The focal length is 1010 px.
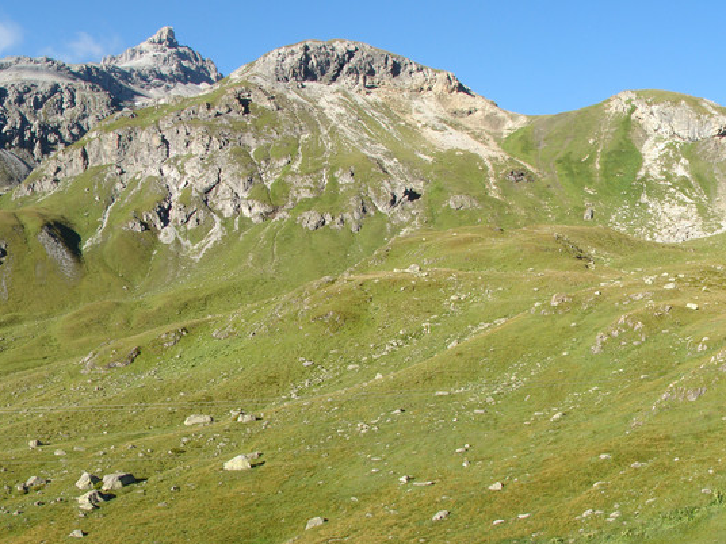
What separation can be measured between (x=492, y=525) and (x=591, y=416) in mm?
21963

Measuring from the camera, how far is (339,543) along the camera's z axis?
44817mm

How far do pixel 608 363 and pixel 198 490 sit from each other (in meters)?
33.5

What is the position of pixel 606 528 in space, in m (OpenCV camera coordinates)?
(9.08, 9.57, 37.29)

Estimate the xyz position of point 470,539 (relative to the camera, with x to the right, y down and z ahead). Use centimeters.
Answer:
(443, 1089, 4082)

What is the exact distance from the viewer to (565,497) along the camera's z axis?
43944 millimetres

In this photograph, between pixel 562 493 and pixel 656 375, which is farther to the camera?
pixel 656 375

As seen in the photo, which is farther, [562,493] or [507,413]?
[507,413]

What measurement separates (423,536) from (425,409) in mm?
31961

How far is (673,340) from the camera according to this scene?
76170 mm

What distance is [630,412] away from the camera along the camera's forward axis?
2346 inches

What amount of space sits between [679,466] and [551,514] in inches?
241

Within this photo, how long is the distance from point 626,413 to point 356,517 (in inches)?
753

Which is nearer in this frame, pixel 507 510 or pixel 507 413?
pixel 507 510

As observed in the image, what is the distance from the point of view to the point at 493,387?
7935 cm

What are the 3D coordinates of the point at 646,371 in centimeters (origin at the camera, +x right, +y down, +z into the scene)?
(2022, 713, 7138)

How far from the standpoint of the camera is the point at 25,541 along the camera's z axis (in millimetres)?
55214

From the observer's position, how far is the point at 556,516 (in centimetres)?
4105

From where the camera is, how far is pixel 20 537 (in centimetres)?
5638

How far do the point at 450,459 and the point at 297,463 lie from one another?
453 inches

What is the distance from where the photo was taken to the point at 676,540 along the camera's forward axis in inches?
1314
